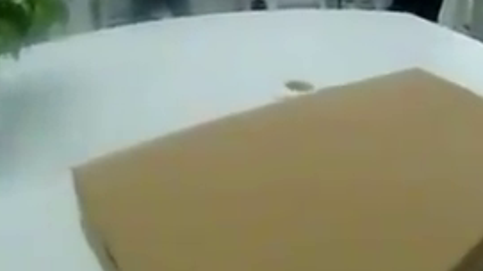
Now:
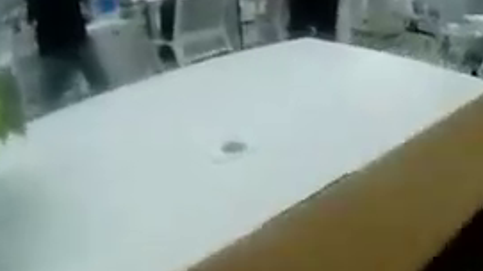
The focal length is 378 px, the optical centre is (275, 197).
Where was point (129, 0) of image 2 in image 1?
out of view
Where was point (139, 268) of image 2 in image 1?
hidden
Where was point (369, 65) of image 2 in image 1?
[468, 50]
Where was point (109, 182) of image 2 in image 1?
[147, 95]
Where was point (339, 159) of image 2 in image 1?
hidden
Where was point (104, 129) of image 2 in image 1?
[165, 48]
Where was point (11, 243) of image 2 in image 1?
[20, 136]
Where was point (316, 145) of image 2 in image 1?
hidden
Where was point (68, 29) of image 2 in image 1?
out of view
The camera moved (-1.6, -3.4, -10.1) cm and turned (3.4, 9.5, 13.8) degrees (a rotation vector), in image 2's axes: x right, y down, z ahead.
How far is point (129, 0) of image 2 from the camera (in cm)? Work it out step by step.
In image 1: out of view, so can't triangulate
Depth by eye ~ 296.8 cm
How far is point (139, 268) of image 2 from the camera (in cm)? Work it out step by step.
In image 1: hidden, so can't triangulate
Depth by eye ~ 39.4 cm
